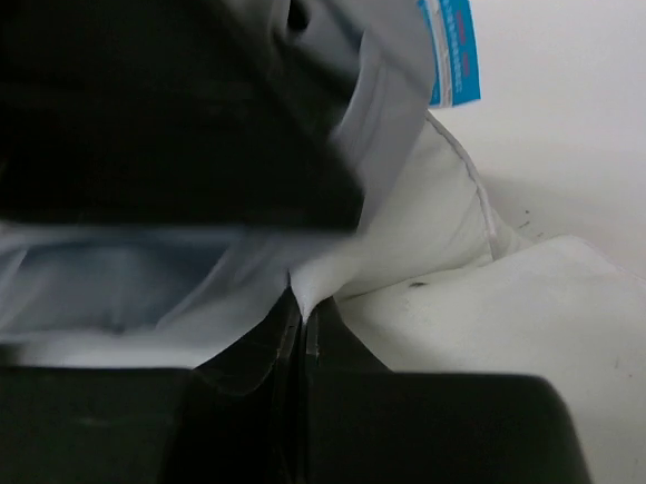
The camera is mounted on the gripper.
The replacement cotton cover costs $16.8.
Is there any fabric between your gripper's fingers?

Yes, a fold of pale fabric is pinched between them.

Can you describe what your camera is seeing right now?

I see a close-up of pale, rumpled fabric gathered where two dark gripper fingers meet. A large, blurry dark shape covers much of the upper left, and a small blue and white printed piece shows near the top. The background on the right is a plain whitish surface.

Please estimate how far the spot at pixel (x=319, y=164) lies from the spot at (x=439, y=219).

3.0 inches

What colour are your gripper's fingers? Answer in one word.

Black

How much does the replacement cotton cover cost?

It costs $16.8.

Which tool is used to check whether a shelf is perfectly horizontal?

A spirit level

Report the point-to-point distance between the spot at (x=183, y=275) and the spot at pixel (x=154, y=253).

0.5 inches

